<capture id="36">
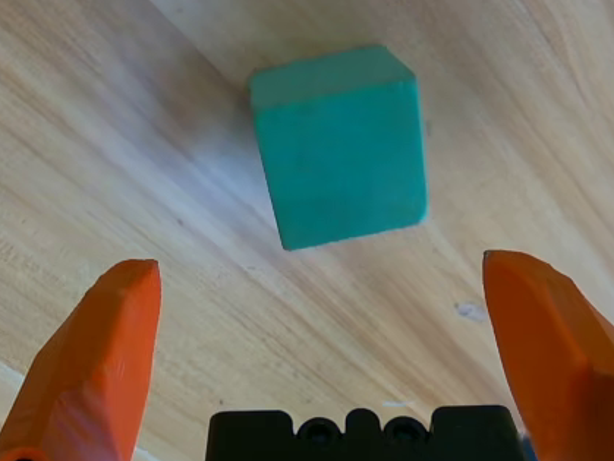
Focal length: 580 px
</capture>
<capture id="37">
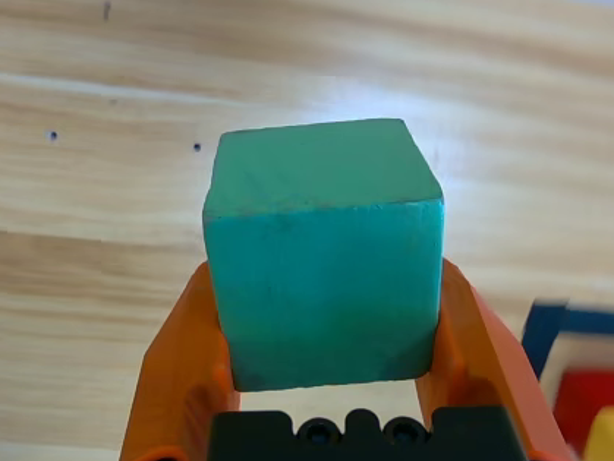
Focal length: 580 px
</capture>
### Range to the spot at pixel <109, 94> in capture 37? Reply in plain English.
Maybe 261 millimetres.

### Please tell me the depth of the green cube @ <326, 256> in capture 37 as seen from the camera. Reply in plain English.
101 millimetres.

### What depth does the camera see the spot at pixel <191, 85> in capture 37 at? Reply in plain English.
Depth: 263 millimetres.

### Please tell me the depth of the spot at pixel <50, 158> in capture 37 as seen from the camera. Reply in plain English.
271 millimetres from the camera.

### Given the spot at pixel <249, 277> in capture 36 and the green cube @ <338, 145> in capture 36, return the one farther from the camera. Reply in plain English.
The spot at pixel <249, 277> in capture 36 lies farther out.

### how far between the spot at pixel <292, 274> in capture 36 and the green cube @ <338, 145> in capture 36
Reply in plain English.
Straight line: 76 millimetres.

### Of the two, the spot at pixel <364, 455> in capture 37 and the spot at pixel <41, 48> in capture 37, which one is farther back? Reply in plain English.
The more distant is the spot at pixel <41, 48> in capture 37.

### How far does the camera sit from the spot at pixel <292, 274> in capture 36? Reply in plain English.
The spot at pixel <292, 274> in capture 36 sits about 208 millimetres away.

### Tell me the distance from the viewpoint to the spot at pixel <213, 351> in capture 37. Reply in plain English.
I'd estimate 103 millimetres.

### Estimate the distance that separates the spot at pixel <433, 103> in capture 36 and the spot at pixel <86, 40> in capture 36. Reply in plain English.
approx 105 millimetres

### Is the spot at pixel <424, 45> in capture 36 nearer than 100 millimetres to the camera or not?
no

